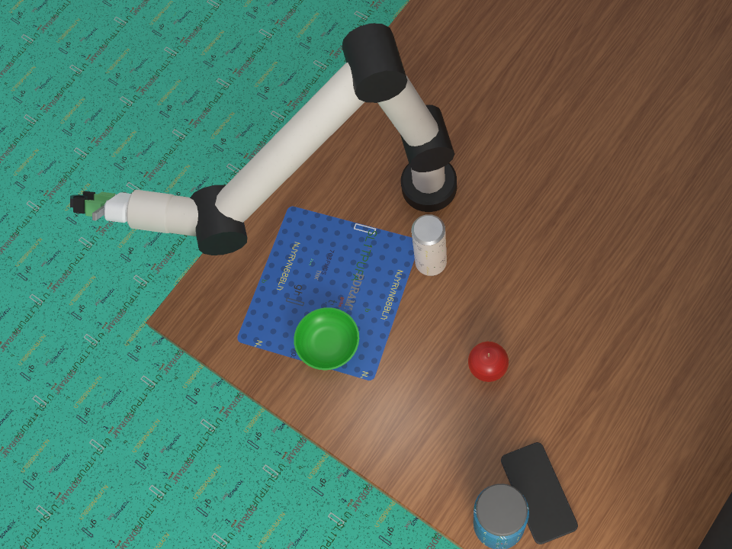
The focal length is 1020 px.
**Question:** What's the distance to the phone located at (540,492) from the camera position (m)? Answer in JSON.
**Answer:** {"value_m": 1.55}

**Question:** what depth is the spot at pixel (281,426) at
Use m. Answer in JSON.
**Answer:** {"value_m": 2.32}

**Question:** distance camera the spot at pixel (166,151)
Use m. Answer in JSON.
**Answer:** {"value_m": 2.62}

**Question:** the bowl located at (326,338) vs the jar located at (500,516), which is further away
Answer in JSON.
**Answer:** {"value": "bowl"}

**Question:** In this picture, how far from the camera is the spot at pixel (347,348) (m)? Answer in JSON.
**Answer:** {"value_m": 1.66}

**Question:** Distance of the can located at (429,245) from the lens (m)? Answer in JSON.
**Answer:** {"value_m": 1.59}

